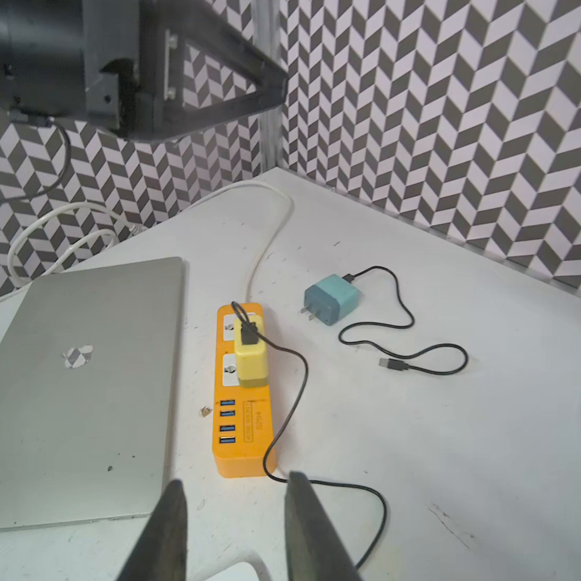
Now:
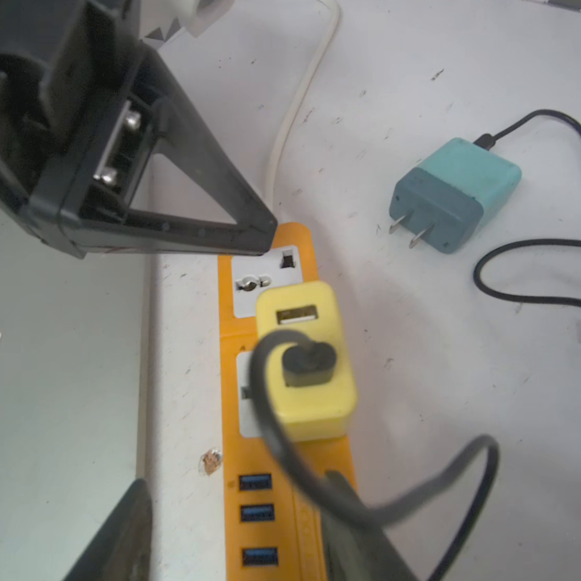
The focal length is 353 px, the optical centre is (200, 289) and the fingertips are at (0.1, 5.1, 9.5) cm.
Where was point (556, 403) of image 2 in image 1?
[365, 388]
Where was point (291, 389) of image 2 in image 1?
[242, 345]
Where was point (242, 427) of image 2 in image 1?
[223, 383]
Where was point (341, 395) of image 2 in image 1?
[261, 347]
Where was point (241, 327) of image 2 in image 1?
[224, 343]
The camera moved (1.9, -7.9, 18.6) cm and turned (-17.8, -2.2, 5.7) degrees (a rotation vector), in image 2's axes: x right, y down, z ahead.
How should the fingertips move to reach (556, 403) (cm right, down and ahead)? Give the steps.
Same point in image 1: (365, 388)
Lens distortion: small
With the camera's turn undone = (365, 388) rotated by (17.8, 2.2, -5.7) degrees = (380, 260)
Parallax in x = 380 − 556 = -176 px
Pixels from centre = 380 − 200 = 180 px
Depth = (focal length × move right − pixels from centre × move ahead) ÷ parallax = (353 × 1.9 − 180 × 18.6) ÷ (-176) = (670.7 − 3348) ÷ (-176) = -2677.3 ÷ (-176) = 15.2 cm
Right of the camera ≈ 15.4 cm
Down from the camera ≈ 4.6 cm
Offset = (right, down, depth) − fingertips = (15.4, 4.6, 15.2) − (0.1, 5.1, 9.5) = (15.3, -0.5, 5.7) cm
Between the fingers? no
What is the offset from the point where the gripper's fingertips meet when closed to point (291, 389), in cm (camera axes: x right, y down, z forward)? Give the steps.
Same point in image 1: (242, 345)
Lens distortion: small
With the camera's turn undone = (242, 345) rotated by (17.8, 2.2, -5.7) degrees = (256, 229)
Parallax in y = 229 − 389 = -160 px
Pixels from centre = 229 − 289 = -60 px
Depth = (focal length × move down − pixels from centre × move ahead) ÷ parallax = (353 × (-7.9) − (-60) × 18.6) ÷ (-160) = (-2788.7 − (-1116)) ÷ (-160) = -1672.7 ÷ (-160) = 10.5 cm
Right of the camera = (x − centre x) × depth ÷ focal length = (291 − 200) × 10.5 ÷ 353 = 2.7 cm
Down from the camera = (y − centre y) × depth ÷ focal length = (389 − 289) × 10.5 ÷ 353 = 3.0 cm
Offset = (right, down, depth) − fingertips = (2.7, 3.0, 10.5) − (0.1, 5.1, 9.5) = (2.6, -2.1, 1.0) cm
Between the fingers? no
